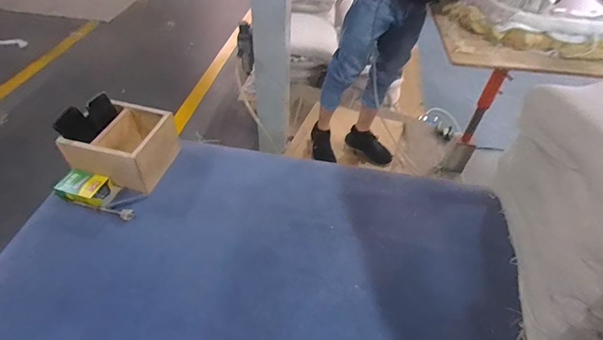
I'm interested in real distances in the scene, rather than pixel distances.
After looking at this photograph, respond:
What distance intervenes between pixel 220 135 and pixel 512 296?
1.94 metres

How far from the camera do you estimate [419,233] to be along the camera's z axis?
3.115ft

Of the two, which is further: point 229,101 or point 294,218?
point 229,101

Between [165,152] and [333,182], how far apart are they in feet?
1.59

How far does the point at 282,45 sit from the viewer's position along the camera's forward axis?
4.558 feet

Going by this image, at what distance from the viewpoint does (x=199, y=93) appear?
262.4 centimetres

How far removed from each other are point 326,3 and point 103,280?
223.5cm

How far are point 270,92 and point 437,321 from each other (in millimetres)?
1085

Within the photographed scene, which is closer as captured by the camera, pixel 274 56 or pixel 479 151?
pixel 274 56

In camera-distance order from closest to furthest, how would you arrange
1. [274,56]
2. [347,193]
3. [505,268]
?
[505,268] → [347,193] → [274,56]

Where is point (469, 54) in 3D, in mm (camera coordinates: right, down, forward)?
(474, -326, 999)

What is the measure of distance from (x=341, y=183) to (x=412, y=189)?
0.21 m

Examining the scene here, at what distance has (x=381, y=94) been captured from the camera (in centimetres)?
153.4

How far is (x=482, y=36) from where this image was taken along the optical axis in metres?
1.09

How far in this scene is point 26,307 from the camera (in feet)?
2.45

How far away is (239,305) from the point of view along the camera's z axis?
0.76 m

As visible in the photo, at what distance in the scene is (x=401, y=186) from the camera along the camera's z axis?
3.431 feet

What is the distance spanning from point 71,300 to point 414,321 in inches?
30.25

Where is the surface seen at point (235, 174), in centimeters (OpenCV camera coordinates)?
(-19.0, 1.2, 102.0)

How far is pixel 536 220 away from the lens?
2.439 ft

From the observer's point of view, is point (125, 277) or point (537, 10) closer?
point (125, 277)

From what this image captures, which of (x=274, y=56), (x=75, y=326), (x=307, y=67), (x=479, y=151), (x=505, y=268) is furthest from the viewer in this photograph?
(x=307, y=67)

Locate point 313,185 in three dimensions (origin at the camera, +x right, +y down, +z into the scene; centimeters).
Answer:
(3.5, 4.5, 102.2)
